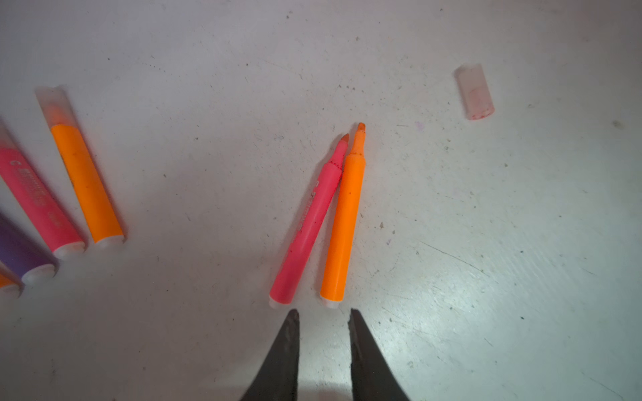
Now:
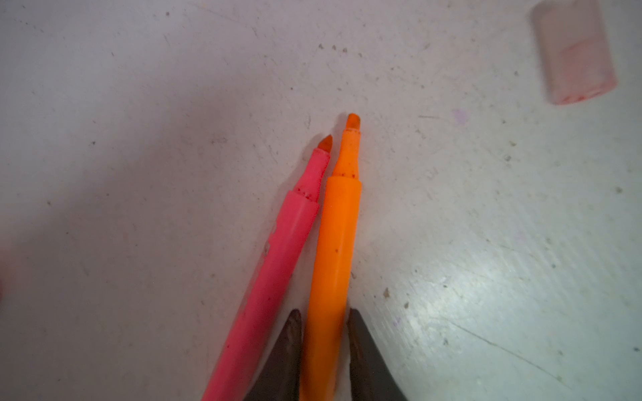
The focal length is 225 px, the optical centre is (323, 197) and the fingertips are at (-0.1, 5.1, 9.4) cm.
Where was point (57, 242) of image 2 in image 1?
[169, 200]
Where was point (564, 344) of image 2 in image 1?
[483, 251]
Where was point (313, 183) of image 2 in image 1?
[339, 158]
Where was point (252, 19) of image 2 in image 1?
[299, 69]
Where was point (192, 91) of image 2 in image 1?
[262, 109]
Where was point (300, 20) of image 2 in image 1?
[327, 72]
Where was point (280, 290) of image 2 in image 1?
[319, 223]
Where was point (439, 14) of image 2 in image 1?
[406, 71]
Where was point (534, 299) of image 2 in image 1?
[465, 226]
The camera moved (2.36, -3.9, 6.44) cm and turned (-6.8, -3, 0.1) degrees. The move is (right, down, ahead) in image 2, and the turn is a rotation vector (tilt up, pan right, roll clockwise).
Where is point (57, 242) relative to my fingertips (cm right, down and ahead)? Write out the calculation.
Match in image 1: (169, 200)
Lens distortion: small
With the camera's turn undone = (169, 200) rotated by (6.8, 3, -0.1) degrees = (185, 174)
Shift in x = 185 - 57 = 128 px
Pixels from centre = 185 - 323 = -138 px
Depth = (focal length * move right - pixels from centre * move ahead) / shift = (225 * 2.36 - (-138) * 6.44) / 128 = (531 - (-888.72)) / 128 = 1419.72 / 128 = 11.1 cm
Right of the camera = (x - centre x) * depth / focal length = (57 - 323) * 11.1 / 225 = -13.1 cm
Down from the camera = (y - centre y) * depth / focal length = (242 - 197) * 11.1 / 225 = 2.2 cm
From the fingertips = (right, down, depth) - fingertips = (-13.1, 2.2, 11.1) - (-0.1, 5.1, 9.4) = (-13.0, -2.9, 1.7) cm
If I closed now, would that point be between the fingertips? no
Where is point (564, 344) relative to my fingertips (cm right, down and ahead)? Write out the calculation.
Match in image 1: (483, 251)
Lens distortion: small
With the camera's turn undone = (483, 251) rotated by (6.8, 3, -0.1) degrees = (498, 225)
Shift in y = 225 - 344 = -119 px
Pixels from centre = 225 - 197 = 28 px
Depth = (focal length * move down - pixels from centre * move ahead) / shift = (225 * (-3.9) - 28 * 6.44) / (-119) = (-877.5 - 180.32) / (-119) = -1057.82 / (-119) = 8.9 cm
Right of the camera: about 9.6 cm
Down from the camera: about 5.5 cm
From the fingertips = (right, down, depth) - fingertips = (9.6, 5.5, 8.9) - (-0.1, 5.1, 9.4) = (9.7, 0.4, -0.5) cm
If I closed now, would that point be between the fingertips? no
